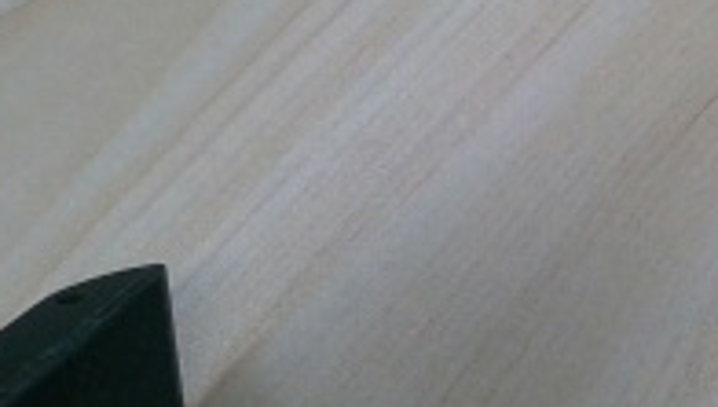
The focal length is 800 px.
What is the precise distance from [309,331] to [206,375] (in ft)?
0.046

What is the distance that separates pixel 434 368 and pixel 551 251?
23 mm

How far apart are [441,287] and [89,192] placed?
0.174ft

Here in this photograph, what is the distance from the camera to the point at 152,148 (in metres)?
0.125

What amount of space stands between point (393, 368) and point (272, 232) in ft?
0.087

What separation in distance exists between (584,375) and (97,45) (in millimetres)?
92

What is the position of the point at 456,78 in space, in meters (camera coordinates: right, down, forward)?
(0.015, -0.019, 0.124)

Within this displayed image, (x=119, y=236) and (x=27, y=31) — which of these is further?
(x=27, y=31)

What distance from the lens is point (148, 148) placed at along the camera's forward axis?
0.409 ft

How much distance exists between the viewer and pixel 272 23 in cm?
13.4

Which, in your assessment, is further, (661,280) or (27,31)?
(27,31)

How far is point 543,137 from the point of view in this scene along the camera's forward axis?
0.116 metres

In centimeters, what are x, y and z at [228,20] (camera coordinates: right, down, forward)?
(-2.0, -2.9, 13.6)

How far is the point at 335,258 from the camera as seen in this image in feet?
0.365

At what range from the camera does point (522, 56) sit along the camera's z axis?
12.4 cm

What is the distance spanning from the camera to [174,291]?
111 mm

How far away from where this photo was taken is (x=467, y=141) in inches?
4.63

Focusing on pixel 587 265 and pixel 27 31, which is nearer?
pixel 587 265

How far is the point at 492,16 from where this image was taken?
129mm

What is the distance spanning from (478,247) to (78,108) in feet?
0.214

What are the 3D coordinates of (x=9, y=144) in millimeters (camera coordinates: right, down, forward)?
(-51, -8, 129)
